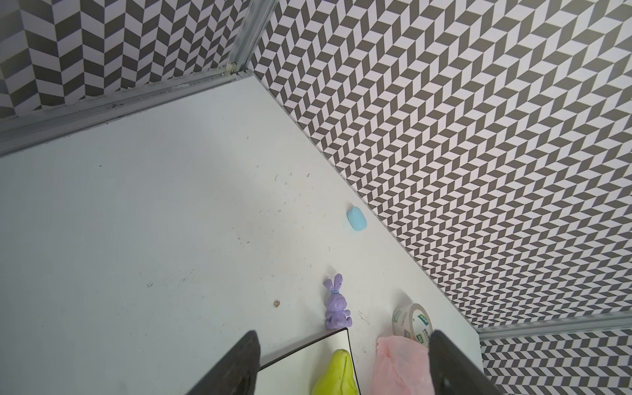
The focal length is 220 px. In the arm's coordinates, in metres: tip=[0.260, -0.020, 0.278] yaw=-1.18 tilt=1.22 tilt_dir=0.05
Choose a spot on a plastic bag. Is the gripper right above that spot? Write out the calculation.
Plastic bag: at (389, 372)
Going straight down, the gripper lands at: (178, 369)
Gap right in the picture ~ 0.363 m
Gap up in the picture ~ 0.004 m
Picture right, in the arm's axes = (cos(yaw), sin(yaw)) = (cos(-1.18), sin(-1.18)) = (0.381, -0.925)
Picture up, in the arm's axes = (-sin(yaw), cos(yaw)) = (0.925, 0.381)
Move = gap right * picture right + gap up * picture up = 0.363 * (0.381, -0.925) + 0.004 * (0.925, 0.381) = (0.142, -0.334) m
New position = tip + move = (0.260, -0.020) + (0.142, -0.334) = (0.402, -0.354) m
Distance to move = sqrt(0.142**2 + (-0.334)**2) = 0.363 m
Lined up (within 0.02 m)? 0.363 >= 0.02, so no
